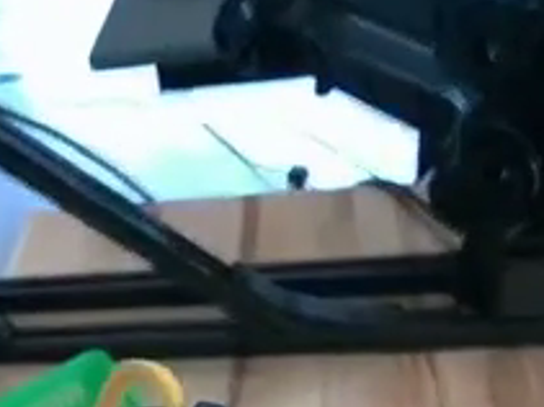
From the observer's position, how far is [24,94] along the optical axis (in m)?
2.763

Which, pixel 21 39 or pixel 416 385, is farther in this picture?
pixel 21 39

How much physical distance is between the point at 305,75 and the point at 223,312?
0.179 meters

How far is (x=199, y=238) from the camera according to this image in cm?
65.6

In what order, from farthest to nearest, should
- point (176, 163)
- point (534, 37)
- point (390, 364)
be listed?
point (176, 163)
point (390, 364)
point (534, 37)

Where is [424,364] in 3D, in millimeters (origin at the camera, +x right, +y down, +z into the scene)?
(91, 100, 532)

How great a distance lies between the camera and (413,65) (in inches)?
20.50

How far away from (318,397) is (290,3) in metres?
0.259

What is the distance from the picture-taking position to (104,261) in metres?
0.633

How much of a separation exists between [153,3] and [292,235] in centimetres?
35.5

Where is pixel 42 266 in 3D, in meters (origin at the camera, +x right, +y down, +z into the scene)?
(-0.179, 0.048, 0.635)

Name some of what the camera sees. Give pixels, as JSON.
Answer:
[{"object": "tan-yellow rubber band", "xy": [143, 382]}]

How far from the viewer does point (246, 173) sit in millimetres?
2210

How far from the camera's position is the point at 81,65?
2878mm

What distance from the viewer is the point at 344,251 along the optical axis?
628 mm

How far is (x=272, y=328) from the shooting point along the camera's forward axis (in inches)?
20.87

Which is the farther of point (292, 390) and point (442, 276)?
point (442, 276)

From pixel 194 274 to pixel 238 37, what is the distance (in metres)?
0.199
